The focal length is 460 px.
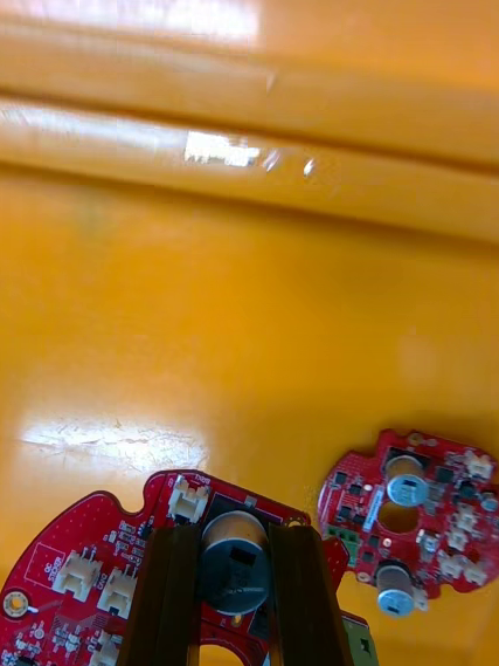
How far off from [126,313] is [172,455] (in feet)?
0.246

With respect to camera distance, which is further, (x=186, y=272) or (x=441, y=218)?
(x=186, y=272)

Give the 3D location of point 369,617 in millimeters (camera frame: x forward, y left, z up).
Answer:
(256, -66, -157)

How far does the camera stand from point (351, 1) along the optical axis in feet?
0.496

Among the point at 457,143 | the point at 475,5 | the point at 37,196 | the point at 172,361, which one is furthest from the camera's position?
the point at 172,361

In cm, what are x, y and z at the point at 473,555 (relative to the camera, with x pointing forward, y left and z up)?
(21.4, -10.3, -10.2)

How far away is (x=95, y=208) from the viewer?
18.1cm

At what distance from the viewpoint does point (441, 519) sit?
213mm

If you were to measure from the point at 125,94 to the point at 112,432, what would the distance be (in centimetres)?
15.9

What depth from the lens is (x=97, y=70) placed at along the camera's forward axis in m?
0.105

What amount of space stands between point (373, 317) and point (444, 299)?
2.9 centimetres

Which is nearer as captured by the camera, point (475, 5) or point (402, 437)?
point (475, 5)

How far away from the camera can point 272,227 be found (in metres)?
0.180

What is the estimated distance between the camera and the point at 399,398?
0.205 m

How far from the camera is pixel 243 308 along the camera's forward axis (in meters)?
0.193

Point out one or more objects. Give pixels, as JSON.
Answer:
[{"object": "round red board", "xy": [78, 592]}]

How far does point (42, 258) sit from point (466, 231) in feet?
0.525

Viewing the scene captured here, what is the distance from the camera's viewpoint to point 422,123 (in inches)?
4.19
